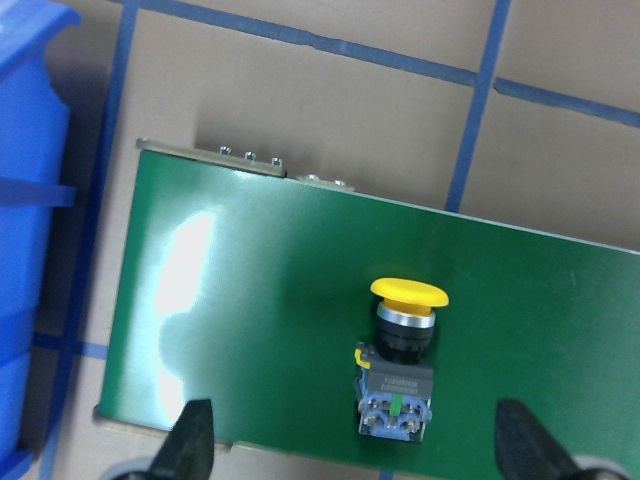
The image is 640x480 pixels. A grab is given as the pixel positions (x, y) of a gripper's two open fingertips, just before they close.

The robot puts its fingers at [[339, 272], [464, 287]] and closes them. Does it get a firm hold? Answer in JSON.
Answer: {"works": false, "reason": "slips"}

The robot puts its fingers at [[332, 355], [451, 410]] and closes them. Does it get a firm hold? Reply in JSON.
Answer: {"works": true}

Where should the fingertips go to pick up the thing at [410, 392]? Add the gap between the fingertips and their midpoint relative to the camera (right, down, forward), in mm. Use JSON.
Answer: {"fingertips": [[339, 350], [448, 369]], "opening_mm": 60, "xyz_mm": [39, 64, 252]}

